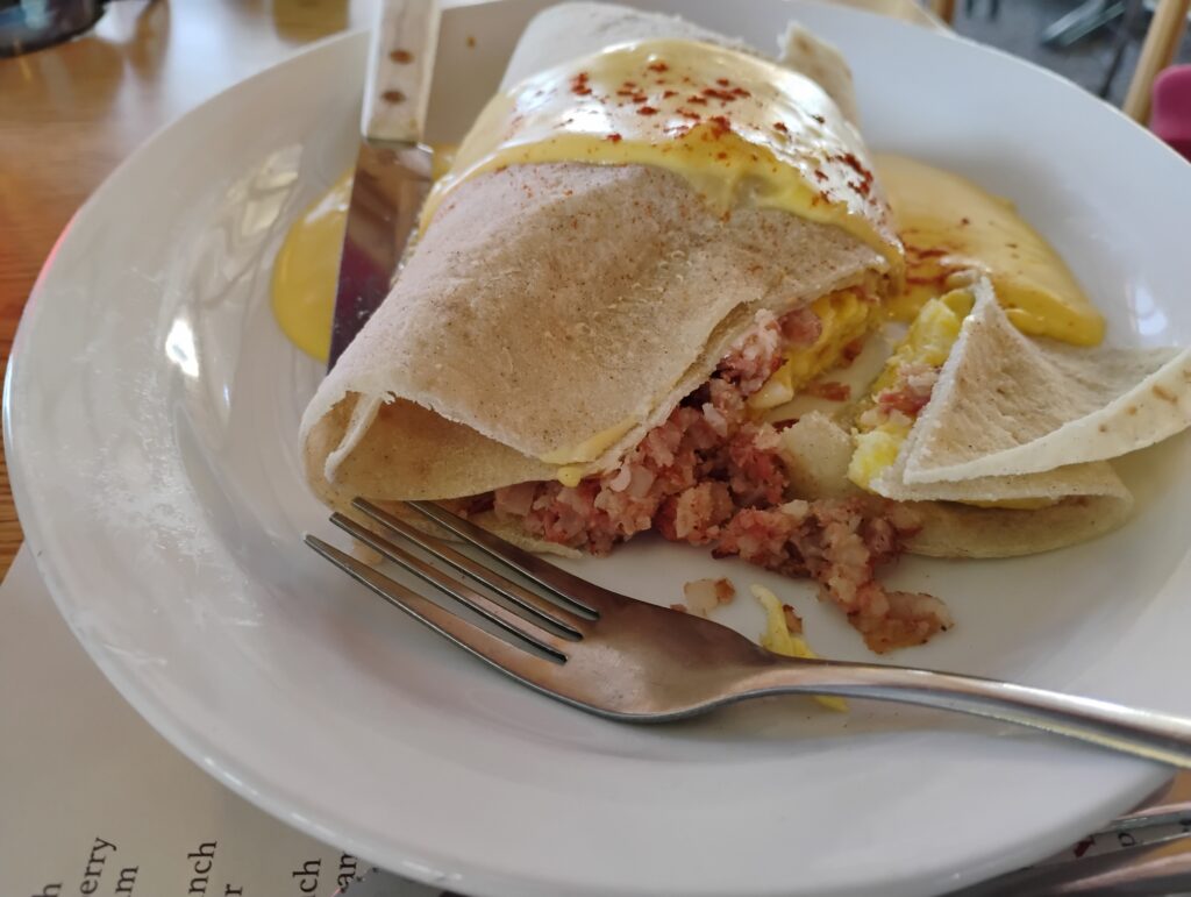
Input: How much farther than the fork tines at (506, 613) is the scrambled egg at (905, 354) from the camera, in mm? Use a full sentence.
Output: The difference in camera distance, the scrambled egg at (905, 354) minus the fork tines at (506, 613), is 48 millimeters.
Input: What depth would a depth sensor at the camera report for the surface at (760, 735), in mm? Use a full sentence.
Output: Judging by eye, the surface at (760, 735) is 206 millimeters from the camera.
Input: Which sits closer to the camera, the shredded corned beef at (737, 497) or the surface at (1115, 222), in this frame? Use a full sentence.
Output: In this photo, of the shredded corned beef at (737, 497) and the surface at (1115, 222), the one closer to the camera is the shredded corned beef at (737, 497).
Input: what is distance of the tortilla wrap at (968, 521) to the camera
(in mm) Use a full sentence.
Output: The camera sees the tortilla wrap at (968, 521) at a depth of 239 millimeters.
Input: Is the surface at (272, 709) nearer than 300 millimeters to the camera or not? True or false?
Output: True.
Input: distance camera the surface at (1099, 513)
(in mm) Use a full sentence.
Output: The z-distance from the camera to the surface at (1099, 513) is 233 millimeters.
